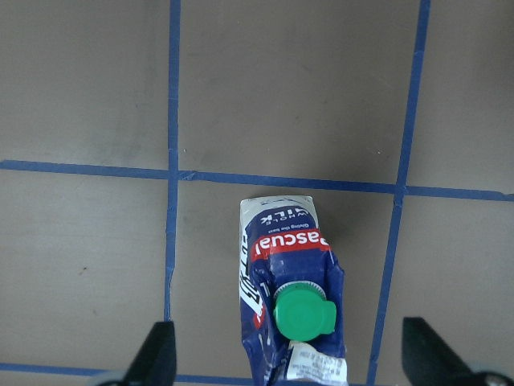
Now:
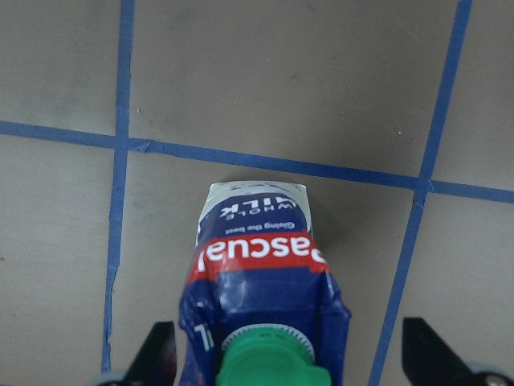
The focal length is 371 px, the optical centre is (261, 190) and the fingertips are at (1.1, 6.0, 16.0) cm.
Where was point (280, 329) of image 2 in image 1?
[306, 283]
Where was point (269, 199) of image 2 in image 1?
[291, 210]
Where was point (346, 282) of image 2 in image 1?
[349, 267]
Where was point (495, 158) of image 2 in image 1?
[452, 166]
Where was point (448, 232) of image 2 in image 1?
[422, 224]
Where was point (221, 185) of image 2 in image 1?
[250, 201]
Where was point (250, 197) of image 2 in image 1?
[278, 209]
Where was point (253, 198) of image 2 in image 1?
[280, 210]
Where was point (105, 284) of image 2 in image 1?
[164, 282]
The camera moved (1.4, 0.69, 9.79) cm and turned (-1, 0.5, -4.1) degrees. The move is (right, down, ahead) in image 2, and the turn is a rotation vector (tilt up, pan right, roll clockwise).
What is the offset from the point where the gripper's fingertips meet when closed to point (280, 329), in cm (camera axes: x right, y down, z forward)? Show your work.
Match in image 1: (306, 283)
Lens distortion: small
Corrected for the turn = (306, 283) rotated by (1, -0.5, 4.1) degrees = (296, 279)
Parallax in y = 279 − 329 = -50 px
Pixels from centre = 279 − 190 = 89 px
Depth = (focal length × move down − pixels from centre × move ahead) ÷ parallax = (371 × 0.69 − 89 × 9.79) ÷ (-50) = (255.99 − 871.31) ÷ (-50) = -615.32 ÷ (-50) = 12.3 cm
Right of the camera = (x − centre x) × depth ÷ focal length = (280 − 261) × 12.3 ÷ 371 = 0.6 cm
Down from the camera = (y − centre y) × depth ÷ focal length = (329 − 190) × 12.3 ÷ 371 = 4.6 cm
Offset = (right, down, depth) − fingertips = (0.6, 4.6, 12.3) − (1.1, 6.0, 16.0) = (-0.5, -1.4, -3.7) cm
Is that point where the fingertips would close? maybe
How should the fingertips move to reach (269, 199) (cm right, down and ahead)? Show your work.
Match in image 1: (291, 210)
Lens distortion: small
Corrected for the turn = (291, 210) rotated by (1, -0.5, 4.1) degrees = (286, 205)
Parallax in x = 286 − 269 = 17 px
Pixels from centre = 286 − 261 = 25 px
Depth = (focal length × move right − pixels from centre × move ahead) ÷ parallax = (371 × 1.4 − 25 × 9.79) ÷ 17 = (519.4 − 244.75) ÷ 17 = 274.65 ÷ 17 = 16.2 cm
Right of the camera = (x − centre x) × depth ÷ focal length = (269 − 261) × 16.2 ÷ 371 = 0.3 cm
Down from the camera = (y − centre y) × depth ÷ focal length = (199 − 190) × 16.2 ÷ 371 = 0.4 cm
Offset = (right, down, depth) − fingertips = (0.3, 0.4, 16.2) − (1.1, 6.0, 16.0) = (-0.8, -5.6, 0.2) cm
Is that point where the fingertips would close? no
